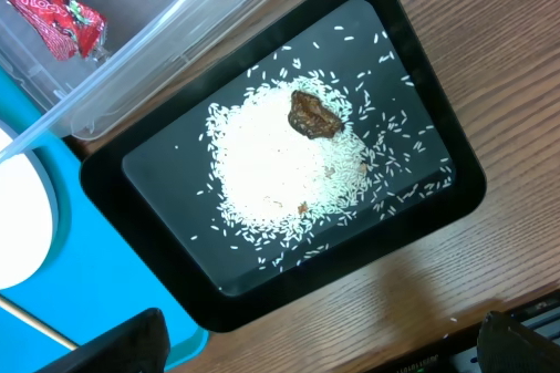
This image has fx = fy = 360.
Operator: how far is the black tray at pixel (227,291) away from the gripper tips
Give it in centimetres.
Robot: About 28.0 cm.
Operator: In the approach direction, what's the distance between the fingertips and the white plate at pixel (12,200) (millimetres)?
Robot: About 221 mm.
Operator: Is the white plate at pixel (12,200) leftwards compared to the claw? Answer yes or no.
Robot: Yes.
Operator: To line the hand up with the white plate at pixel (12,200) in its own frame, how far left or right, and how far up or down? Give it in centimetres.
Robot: Left 28.4 cm, then down 6.7 cm.
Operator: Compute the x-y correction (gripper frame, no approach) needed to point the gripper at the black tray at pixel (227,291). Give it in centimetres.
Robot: Left 9.4 cm, then down 16.0 cm.
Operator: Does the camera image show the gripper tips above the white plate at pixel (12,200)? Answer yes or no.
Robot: No.
